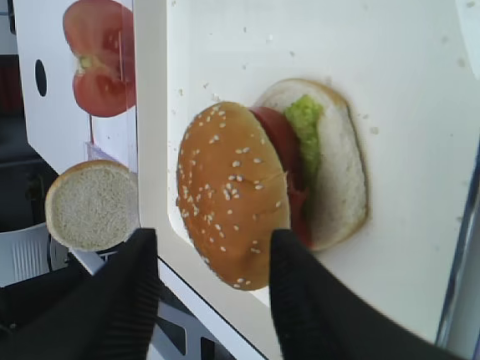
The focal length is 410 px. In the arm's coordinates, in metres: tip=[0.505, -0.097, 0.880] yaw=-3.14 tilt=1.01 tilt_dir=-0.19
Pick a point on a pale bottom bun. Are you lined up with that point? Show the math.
Pale bottom bun: at (345, 169)
Going straight down, the gripper lands at: (418, 199)
Offset right in the image ≈ -0.027 m
Offset up in the image ≈ 0.008 m
Image right, in the arm's axes = (cos(yaw), sin(yaw)) = (cos(-3.14), sin(-3.14)) = (-1.000, -0.002)
Image up, in the arm's axes = (-sin(yaw), cos(yaw)) = (0.002, -1.000)
Move = offset right × image right + offset up × image up = -0.027 × (-1.000, -0.002) + 0.008 × (0.002, -1.000) = (0.027, -0.008) m
Goal = tip + move = (0.505, -0.097) + (0.027, -0.008) = (0.532, -0.105) m
Length of the move = √(0.027² + (-0.008)²) = 0.028 m
Lined up (within 0.02 m)? 0.028 ≥ 0.02, so no
